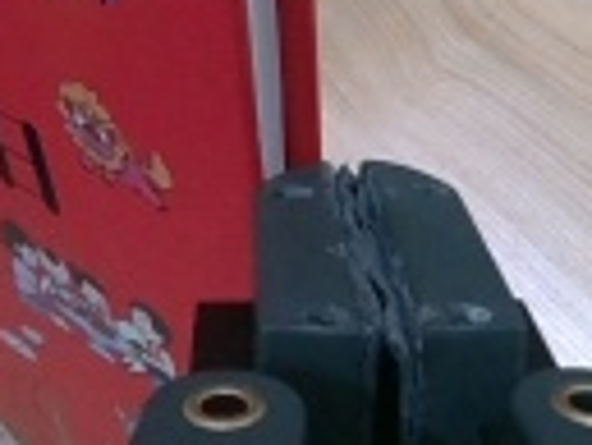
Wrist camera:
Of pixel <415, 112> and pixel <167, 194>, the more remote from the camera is pixel <415, 112>.
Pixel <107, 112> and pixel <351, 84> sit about 8.8 inches from each other.
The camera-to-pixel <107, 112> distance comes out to 4.1 inches.
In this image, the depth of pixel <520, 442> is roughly 2.7 inches.
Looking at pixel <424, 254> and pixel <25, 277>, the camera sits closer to pixel <424, 254>.
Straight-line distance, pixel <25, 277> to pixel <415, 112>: 6.6 inches.
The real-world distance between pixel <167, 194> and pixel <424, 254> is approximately 1.4 inches.
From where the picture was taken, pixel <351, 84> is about 12.7 inches away.
